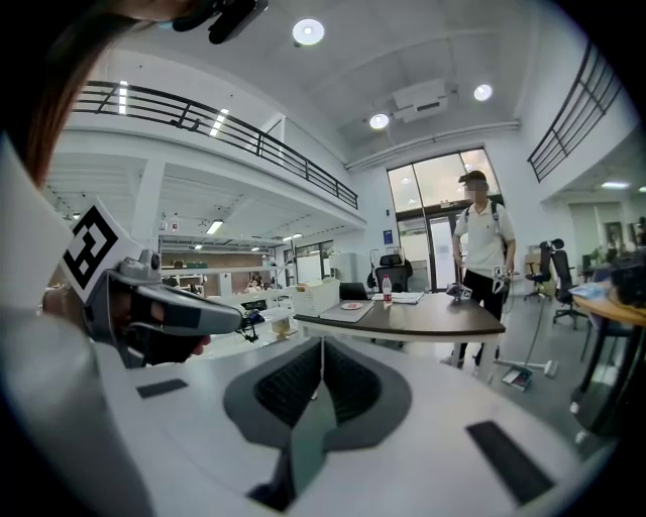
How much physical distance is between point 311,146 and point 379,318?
175.81 inches

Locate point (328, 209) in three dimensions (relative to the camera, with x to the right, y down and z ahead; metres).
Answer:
(0.089, -1.181, 3.371)

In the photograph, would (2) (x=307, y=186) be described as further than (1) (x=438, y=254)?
No

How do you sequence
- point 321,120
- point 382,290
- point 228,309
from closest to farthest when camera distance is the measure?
point 228,309
point 382,290
point 321,120

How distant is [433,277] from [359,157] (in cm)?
461.3

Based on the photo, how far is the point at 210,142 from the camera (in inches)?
56.33

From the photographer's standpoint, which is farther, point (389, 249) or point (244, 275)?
point (244, 275)

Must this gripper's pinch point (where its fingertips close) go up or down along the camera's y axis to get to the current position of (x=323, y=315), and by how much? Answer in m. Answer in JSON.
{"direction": "down", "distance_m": 0.290}

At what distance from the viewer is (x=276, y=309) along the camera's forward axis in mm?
2987

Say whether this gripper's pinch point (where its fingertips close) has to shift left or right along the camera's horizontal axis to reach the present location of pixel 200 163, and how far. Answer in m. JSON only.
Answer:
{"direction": "left", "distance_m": 1.601}

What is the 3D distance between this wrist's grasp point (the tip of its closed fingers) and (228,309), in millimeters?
91

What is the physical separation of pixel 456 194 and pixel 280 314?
558.8cm

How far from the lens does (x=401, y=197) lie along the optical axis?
14.488 feet

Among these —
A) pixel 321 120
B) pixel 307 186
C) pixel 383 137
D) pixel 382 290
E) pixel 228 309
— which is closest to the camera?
pixel 228 309

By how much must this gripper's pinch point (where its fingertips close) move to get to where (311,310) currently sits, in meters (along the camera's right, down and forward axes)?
(-0.080, 0.270, 0.861)

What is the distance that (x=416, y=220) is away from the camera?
420.9 centimetres

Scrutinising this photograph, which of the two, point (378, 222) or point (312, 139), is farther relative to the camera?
point (378, 222)

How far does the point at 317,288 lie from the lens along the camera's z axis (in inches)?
38.31

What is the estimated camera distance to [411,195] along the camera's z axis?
423.1cm

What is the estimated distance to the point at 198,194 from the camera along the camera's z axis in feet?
7.036

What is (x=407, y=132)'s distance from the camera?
11.689 feet

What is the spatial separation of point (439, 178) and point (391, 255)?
381.6 centimetres

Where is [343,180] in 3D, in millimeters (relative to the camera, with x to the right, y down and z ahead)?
(619, -2639, 4596)

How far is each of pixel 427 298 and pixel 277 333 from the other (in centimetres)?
248.6

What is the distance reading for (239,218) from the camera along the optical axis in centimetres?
341.3

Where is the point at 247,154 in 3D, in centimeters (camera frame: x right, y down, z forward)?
(-114.8, -158.8, 186.3)

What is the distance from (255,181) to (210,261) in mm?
4899
